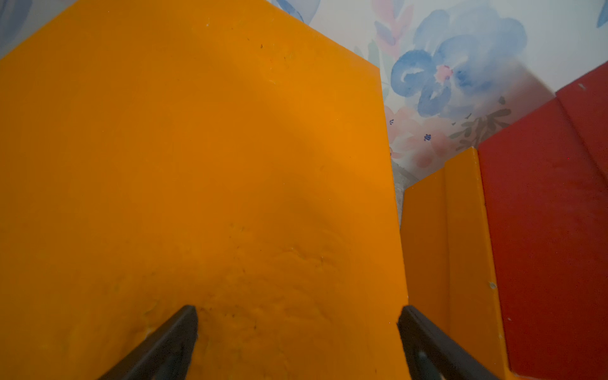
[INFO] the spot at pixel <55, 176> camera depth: 3.8 in.
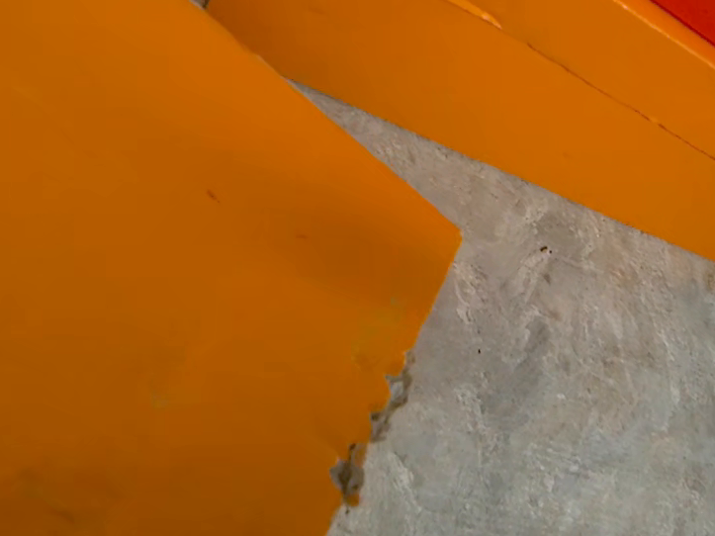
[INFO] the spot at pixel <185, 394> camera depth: 4.9 in.
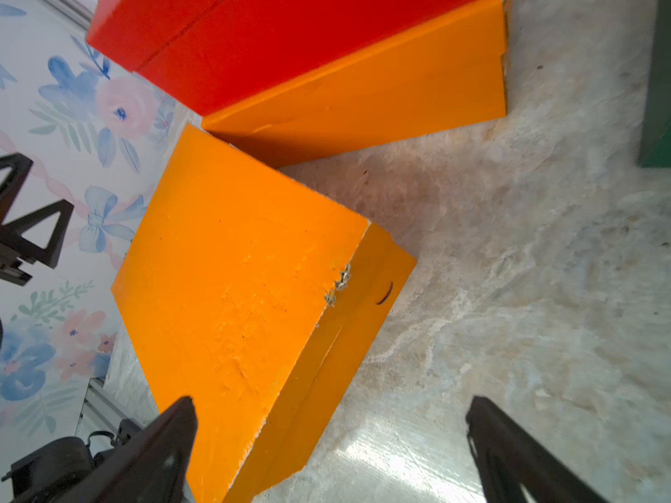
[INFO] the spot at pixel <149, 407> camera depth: 19.7 in.
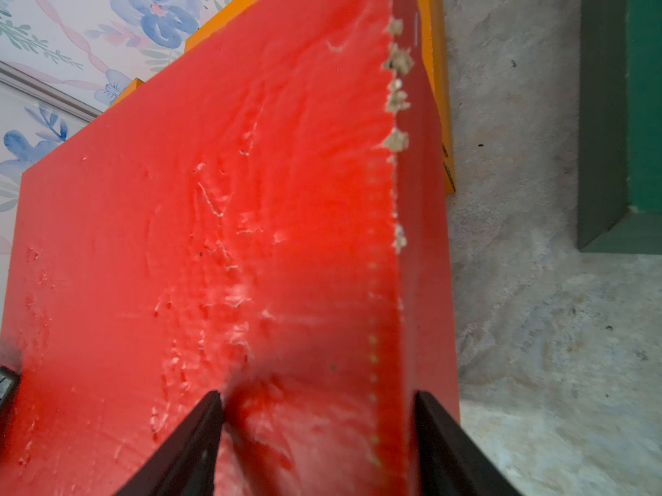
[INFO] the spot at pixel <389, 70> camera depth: 2.8 in.
